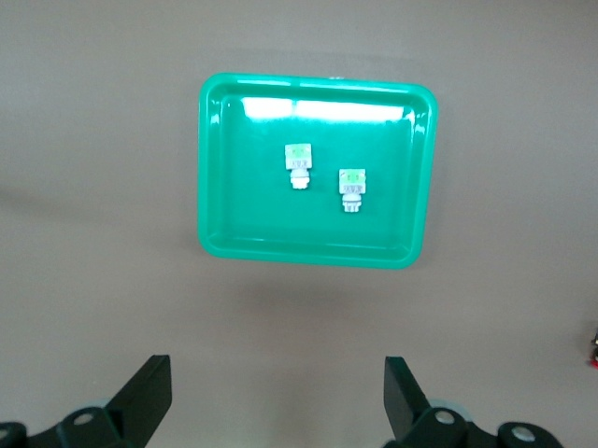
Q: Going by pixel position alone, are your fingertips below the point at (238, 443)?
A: No.
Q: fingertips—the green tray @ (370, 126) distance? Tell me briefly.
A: 43.5 cm from the fingertips.
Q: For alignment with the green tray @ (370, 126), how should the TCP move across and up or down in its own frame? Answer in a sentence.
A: The gripper should go 11.0 cm to the right and 17.8 cm up.
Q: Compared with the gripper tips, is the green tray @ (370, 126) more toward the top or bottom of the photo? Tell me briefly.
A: The green tray @ (370, 126) is nearer the top of the photo than the gripper tips.
